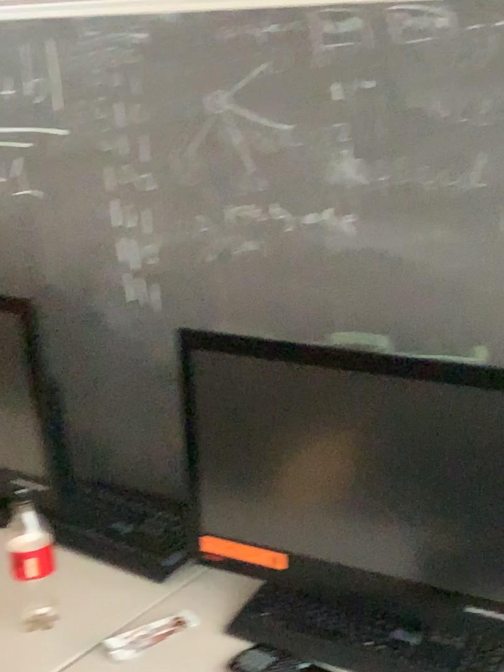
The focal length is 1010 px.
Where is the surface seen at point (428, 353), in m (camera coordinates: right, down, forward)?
(0.27, 0.03, 1.52)

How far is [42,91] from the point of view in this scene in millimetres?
1901

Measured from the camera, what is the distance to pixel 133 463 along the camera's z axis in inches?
79.1

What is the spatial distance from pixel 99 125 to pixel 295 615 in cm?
92

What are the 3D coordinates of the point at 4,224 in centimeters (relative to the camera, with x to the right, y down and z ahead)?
(-48, -21, 206)

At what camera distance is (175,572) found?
1.72 metres

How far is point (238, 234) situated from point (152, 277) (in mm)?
217

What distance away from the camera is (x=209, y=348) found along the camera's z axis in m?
1.56

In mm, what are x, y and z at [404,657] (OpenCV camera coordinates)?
(219, 464, 1418)

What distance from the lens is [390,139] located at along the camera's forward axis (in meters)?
1.50

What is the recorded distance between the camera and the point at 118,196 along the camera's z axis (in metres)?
1.86

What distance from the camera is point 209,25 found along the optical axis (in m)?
1.65

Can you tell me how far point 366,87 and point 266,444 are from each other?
542 mm

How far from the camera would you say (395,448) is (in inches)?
54.2

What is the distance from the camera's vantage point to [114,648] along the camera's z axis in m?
1.50
